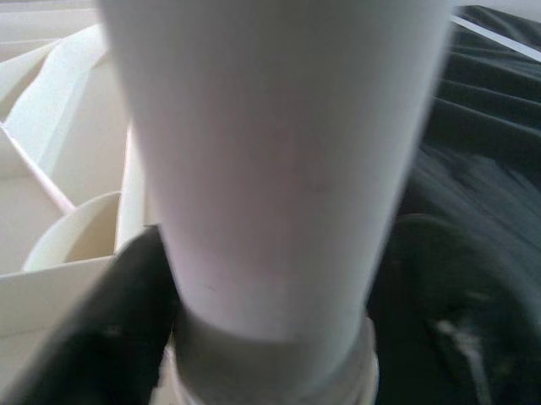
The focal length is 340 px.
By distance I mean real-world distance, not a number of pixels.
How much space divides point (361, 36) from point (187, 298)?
53 millimetres

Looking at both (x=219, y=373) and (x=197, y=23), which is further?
(x=219, y=373)

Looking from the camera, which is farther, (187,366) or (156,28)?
(187,366)

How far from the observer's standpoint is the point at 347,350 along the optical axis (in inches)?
2.66

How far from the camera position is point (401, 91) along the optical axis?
61mm

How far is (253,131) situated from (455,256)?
49 mm

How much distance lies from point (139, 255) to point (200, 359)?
0.079 feet

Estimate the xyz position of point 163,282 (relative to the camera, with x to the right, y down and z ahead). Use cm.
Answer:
(-2.1, 1.6, 6.7)

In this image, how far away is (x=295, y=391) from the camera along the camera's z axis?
6.3 cm

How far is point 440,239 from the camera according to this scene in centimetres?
7.2

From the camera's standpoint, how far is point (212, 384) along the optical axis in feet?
0.224

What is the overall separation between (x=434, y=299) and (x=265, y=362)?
0.035m

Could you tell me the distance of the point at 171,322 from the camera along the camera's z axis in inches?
2.69

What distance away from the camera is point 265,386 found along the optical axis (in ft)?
0.207

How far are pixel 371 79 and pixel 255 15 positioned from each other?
0.018m

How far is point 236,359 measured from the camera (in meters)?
0.063

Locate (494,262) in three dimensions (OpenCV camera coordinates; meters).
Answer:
(0.043, 0.012, 0.065)

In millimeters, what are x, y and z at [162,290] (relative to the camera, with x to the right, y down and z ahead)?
(-21, 18, 67)

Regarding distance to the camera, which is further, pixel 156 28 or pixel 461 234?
pixel 461 234

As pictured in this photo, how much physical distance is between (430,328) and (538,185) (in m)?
0.236

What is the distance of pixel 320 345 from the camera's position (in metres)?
0.062
